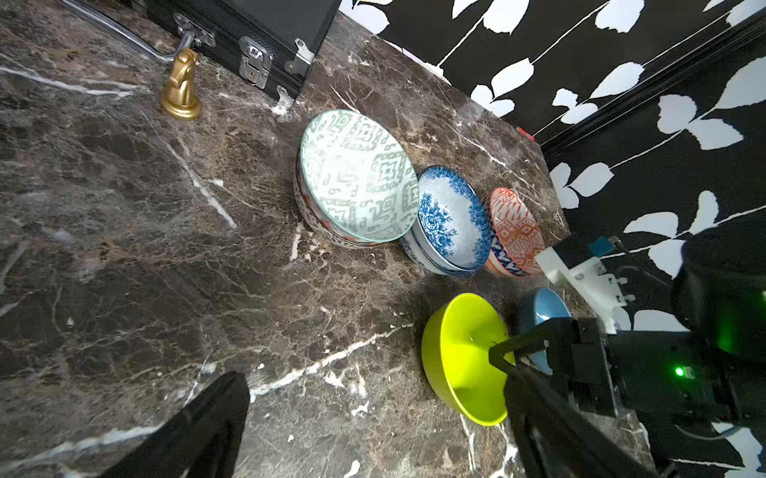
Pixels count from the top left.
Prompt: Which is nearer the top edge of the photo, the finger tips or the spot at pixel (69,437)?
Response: the finger tips

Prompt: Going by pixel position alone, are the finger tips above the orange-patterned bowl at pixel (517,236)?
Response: no

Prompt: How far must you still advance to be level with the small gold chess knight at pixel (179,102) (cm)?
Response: 18 centimetres

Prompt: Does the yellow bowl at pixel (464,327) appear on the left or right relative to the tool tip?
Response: right

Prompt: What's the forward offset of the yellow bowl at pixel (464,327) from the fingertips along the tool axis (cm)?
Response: 16 centimetres

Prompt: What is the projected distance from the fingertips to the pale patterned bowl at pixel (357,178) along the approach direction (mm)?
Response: 211 millimetres

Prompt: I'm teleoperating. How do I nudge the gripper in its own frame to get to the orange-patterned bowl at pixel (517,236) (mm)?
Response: 201 millimetres right / 89 millimetres down / 275 millimetres forward

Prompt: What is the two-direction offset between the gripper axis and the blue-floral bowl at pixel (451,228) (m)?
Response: 0.10 metres right / 0.06 metres down

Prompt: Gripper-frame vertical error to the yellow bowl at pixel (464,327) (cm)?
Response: 14 centimetres down

